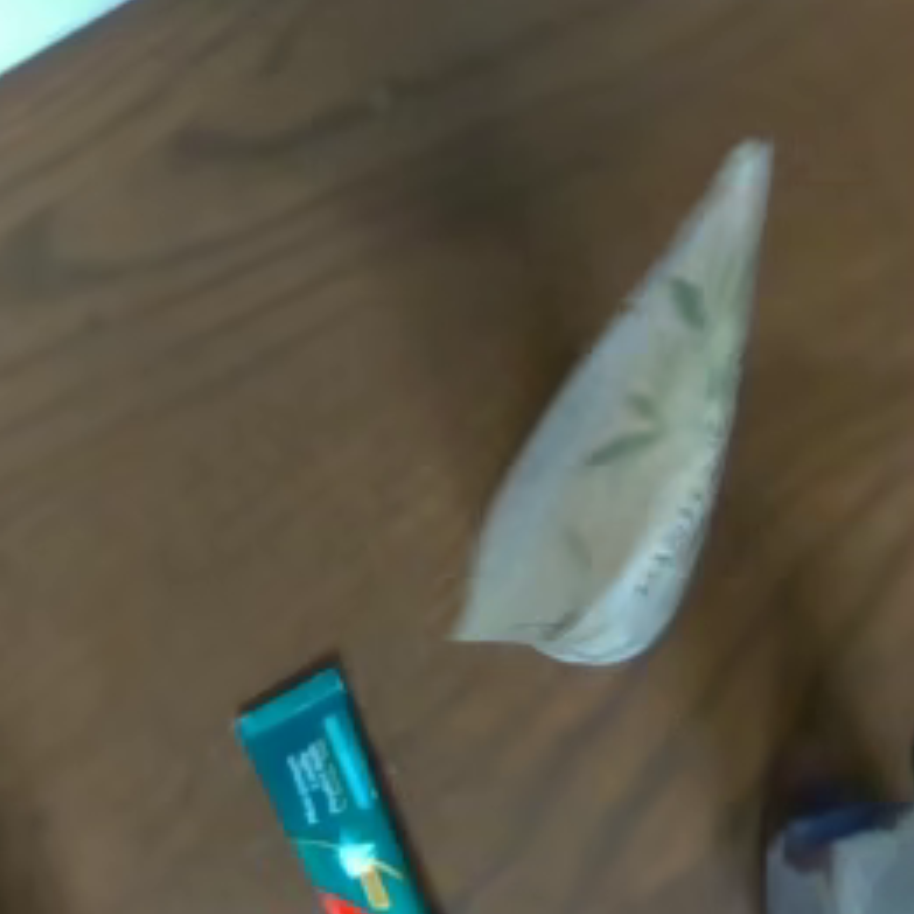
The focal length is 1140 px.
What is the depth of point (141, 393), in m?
0.382
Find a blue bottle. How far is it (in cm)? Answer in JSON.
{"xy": [856, 884], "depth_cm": 21.4}
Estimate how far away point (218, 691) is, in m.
0.344
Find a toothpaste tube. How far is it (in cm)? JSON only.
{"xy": [341, 810], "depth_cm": 31.4}
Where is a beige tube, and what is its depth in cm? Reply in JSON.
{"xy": [639, 453], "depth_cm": 16.6}
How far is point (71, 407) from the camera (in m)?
0.385
